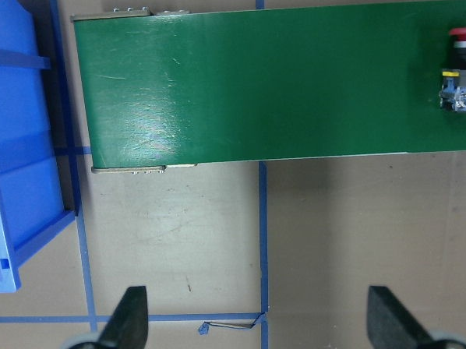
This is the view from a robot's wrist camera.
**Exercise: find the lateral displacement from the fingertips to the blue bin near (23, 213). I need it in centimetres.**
23.3cm left

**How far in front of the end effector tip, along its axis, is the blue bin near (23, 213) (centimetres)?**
About 21.5cm

